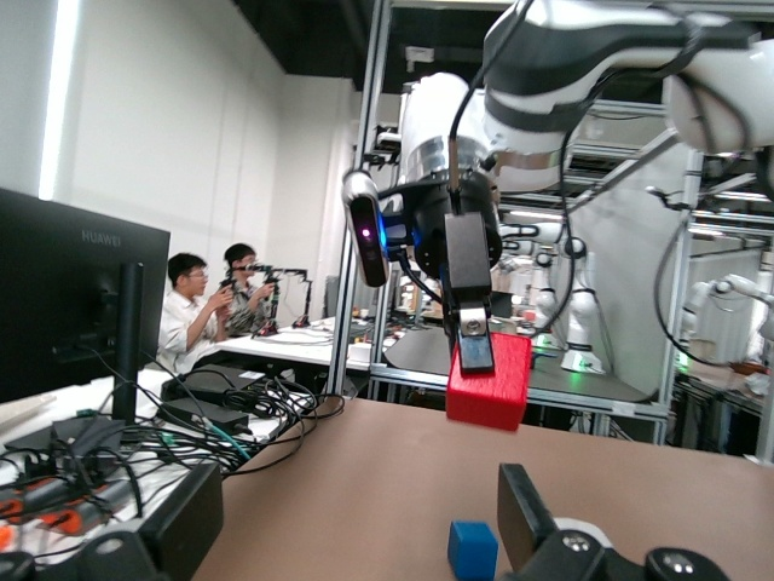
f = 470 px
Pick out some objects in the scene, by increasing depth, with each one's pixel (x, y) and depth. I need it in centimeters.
- blue cube: [473, 546], 58.1 cm
- black computer monitor: [81, 292], 82.3 cm

